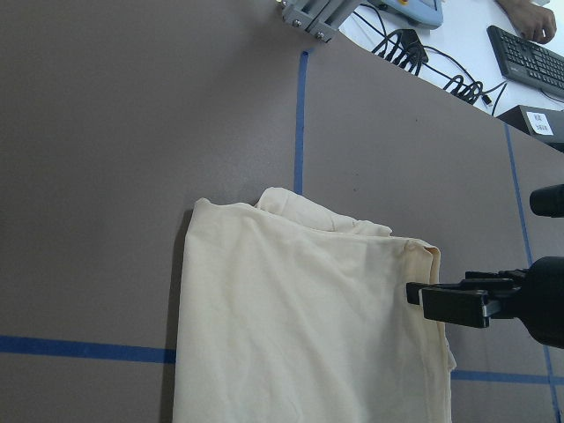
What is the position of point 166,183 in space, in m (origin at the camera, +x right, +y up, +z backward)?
(-0.096, 0.025, -0.339)

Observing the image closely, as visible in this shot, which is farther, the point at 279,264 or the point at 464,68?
the point at 464,68

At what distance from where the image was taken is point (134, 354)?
0.946ft

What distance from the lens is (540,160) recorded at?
69.8 centimetres

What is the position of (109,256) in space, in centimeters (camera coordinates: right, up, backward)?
(-12.6, -3.1, -30.0)

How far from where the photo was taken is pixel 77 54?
1.095 feet

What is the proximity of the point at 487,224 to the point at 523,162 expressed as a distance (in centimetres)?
18.0

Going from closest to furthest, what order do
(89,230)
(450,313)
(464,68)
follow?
1. (89,230)
2. (450,313)
3. (464,68)

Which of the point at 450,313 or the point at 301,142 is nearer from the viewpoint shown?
the point at 450,313

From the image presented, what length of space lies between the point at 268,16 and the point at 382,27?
36.2 cm

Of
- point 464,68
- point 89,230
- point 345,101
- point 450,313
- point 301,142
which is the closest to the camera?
point 89,230

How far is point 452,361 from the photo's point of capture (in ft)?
1.409

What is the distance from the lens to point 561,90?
1.055 m

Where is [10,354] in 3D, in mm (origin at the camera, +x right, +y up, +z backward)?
(-169, -87, -252)

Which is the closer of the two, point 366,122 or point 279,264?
point 279,264

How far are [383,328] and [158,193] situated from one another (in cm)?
25.0

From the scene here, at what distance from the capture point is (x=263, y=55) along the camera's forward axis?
0.440m

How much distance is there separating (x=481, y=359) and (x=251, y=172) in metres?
0.341

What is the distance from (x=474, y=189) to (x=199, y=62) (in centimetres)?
40.3

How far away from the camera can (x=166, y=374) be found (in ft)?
0.969

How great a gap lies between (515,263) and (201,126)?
46.5 cm

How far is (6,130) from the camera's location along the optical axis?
29.0 centimetres

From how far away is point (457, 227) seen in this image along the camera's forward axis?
52.3 cm
